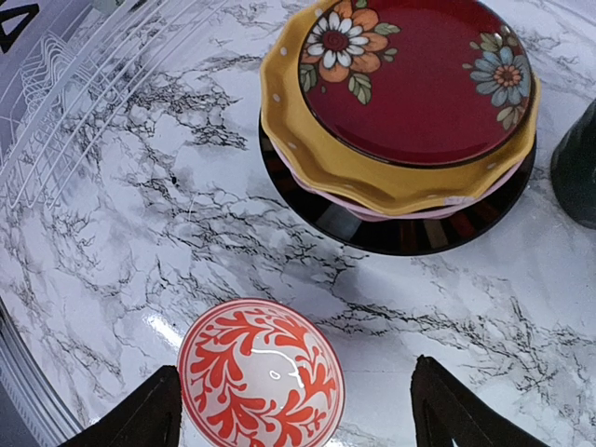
gripper close to the red-and-white patterned bowl seen at (x=262, y=376): should it move right or left to line up?
left

Would the dark red floral plate seen at (x=421, y=83) be too far away for the gripper fingertips to reach if they can move at most 50 cm in a straight line?
No.

After a forward step of 5 cm, would the gripper's fingertips sit beyond the red-and-white patterned bowl seen at (x=262, y=376)?
No.

With the dark red floral plate seen at (x=421, y=83) as the fixed target, is the red-and-white patterned bowl seen at (x=262, y=376) moved down or up in the image?
up

